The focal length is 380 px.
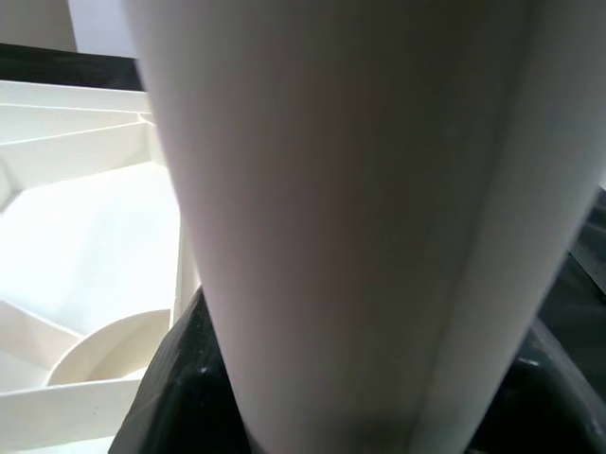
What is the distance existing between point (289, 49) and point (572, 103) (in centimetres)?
3.3

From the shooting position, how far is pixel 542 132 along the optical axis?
45 mm

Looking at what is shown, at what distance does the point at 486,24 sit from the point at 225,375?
0.058 metres

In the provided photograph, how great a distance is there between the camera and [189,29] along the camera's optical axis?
0.143 ft

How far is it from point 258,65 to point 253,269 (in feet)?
0.089

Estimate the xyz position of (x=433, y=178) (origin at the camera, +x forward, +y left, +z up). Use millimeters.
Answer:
(45, -15, 5)

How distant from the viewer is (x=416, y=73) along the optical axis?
0.041 metres

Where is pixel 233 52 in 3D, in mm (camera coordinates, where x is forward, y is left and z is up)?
(43, 8, 19)

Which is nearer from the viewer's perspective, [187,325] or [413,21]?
[413,21]

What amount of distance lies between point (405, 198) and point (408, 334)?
2.2cm

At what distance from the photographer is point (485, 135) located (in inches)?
1.72

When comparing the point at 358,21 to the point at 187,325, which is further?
the point at 187,325

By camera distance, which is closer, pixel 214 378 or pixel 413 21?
pixel 413 21

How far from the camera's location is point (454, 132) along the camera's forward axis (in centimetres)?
4.3

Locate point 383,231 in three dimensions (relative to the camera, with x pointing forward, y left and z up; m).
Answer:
(0.048, -0.010, -0.001)

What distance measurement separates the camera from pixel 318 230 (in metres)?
0.049

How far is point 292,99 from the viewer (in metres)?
0.043

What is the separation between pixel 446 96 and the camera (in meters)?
0.042

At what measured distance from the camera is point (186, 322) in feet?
0.216

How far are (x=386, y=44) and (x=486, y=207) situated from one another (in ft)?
0.076
